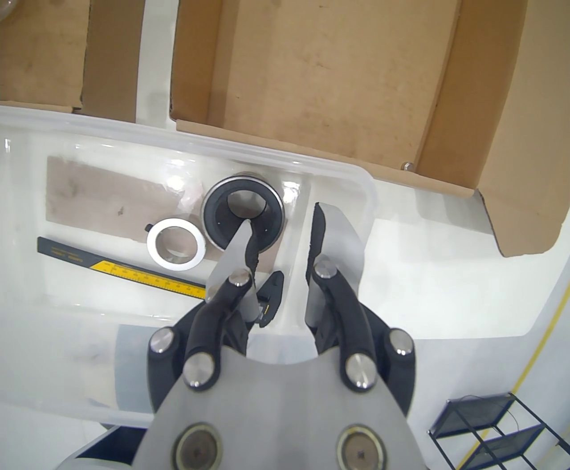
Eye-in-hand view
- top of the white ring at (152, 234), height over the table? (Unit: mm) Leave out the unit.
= 17
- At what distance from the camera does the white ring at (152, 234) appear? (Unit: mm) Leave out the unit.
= 177
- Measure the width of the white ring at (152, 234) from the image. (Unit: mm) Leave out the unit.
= 50
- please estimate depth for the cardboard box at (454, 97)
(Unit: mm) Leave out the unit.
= 174
